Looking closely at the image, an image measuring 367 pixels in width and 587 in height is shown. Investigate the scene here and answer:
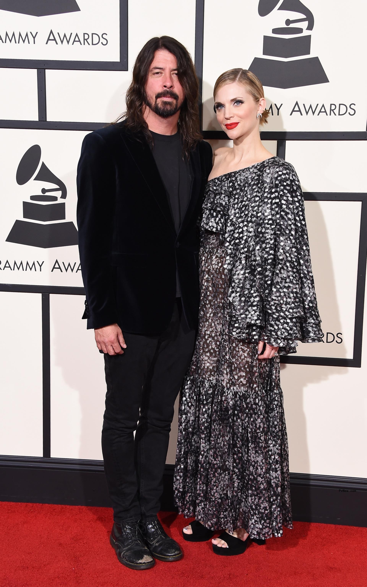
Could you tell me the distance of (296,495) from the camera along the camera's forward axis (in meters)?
2.34

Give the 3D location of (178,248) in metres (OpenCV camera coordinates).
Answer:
(-0.02, -0.17, 1.85)

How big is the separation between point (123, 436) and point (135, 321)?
1.62 feet

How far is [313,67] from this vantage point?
2105 millimetres

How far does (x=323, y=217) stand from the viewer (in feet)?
7.21

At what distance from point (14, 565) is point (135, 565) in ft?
1.60

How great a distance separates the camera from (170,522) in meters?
2.27

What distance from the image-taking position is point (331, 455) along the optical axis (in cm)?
234

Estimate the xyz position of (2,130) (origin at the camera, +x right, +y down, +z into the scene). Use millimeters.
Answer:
(-844, -757, 2242)

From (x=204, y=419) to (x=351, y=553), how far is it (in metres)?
0.89

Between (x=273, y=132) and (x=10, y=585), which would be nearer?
(x=10, y=585)

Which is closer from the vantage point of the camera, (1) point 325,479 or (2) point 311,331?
(2) point 311,331

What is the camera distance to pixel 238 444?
193 centimetres

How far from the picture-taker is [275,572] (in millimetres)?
1946

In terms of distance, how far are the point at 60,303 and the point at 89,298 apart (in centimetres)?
64

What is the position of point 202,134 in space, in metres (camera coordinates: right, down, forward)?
(0.09, -0.73, 2.20)

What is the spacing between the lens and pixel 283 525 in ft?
7.20

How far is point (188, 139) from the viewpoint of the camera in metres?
1.95

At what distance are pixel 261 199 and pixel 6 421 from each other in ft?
5.57

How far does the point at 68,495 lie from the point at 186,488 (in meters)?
0.72

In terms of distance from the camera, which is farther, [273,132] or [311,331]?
[273,132]
